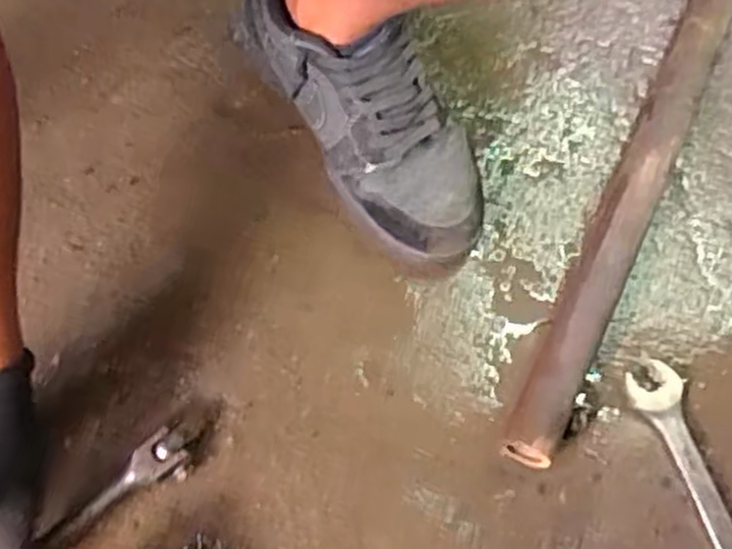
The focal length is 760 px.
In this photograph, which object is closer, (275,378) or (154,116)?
(275,378)

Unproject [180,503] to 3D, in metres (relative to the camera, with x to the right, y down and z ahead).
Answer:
(-0.123, 0.151, 0.487)

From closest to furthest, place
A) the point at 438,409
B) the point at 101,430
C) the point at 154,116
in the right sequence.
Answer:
the point at 101,430 → the point at 438,409 → the point at 154,116

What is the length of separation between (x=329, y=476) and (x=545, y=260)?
0.749 ft

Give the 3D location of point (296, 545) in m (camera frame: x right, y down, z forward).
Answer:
(-0.047, 0.175, 0.487)

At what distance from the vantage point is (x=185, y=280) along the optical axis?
552 millimetres

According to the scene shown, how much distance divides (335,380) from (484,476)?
0.383 feet

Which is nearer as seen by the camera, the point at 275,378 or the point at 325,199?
the point at 275,378

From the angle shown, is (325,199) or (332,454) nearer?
(332,454)

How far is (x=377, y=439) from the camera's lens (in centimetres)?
52.5

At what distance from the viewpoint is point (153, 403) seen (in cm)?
50.9

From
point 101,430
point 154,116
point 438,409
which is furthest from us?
point 154,116

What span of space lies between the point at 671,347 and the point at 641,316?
2.8 centimetres

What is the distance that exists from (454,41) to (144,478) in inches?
17.30

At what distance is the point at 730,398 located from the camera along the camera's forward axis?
56.6 cm

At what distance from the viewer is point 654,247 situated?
615mm

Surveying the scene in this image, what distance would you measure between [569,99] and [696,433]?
0.275 metres

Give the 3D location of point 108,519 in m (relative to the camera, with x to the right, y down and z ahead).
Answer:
(-0.168, 0.160, 0.473)

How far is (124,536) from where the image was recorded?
0.475 m

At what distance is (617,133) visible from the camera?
2.125 ft

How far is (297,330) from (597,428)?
0.696 ft

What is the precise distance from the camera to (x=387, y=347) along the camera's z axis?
21.70 inches

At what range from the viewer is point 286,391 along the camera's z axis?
52.8 centimetres
